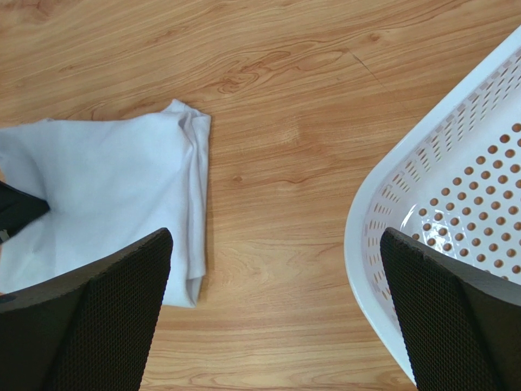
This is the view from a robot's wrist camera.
<question>aligned with the basket at column 459, row 146 within 2 inches?
A) Yes B) No</question>
<answer>B</answer>
<question>find the forward offset of the basket at column 459, row 146 from the fingertips along the gripper's axis
A) 8 inches B) 5 inches C) 3 inches</question>
<answer>B</answer>
